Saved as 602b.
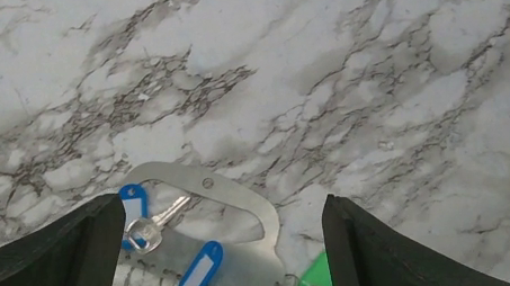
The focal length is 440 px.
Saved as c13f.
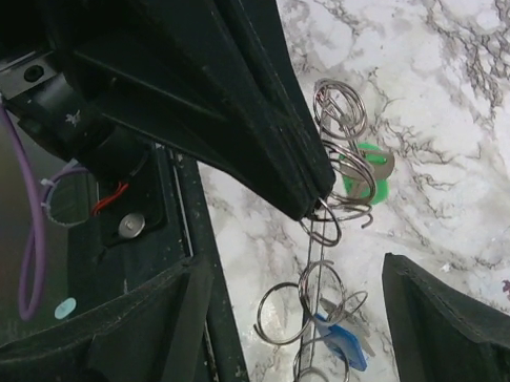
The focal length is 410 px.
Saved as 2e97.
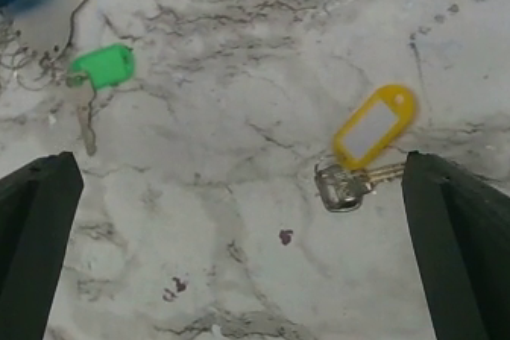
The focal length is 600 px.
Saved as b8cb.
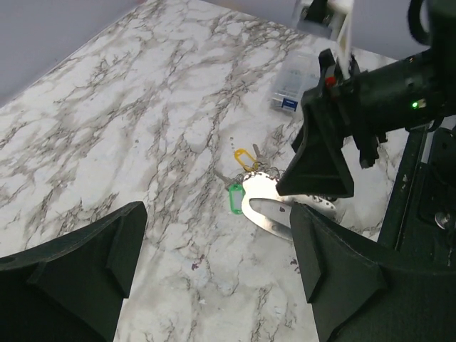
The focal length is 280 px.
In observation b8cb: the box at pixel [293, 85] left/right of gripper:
right
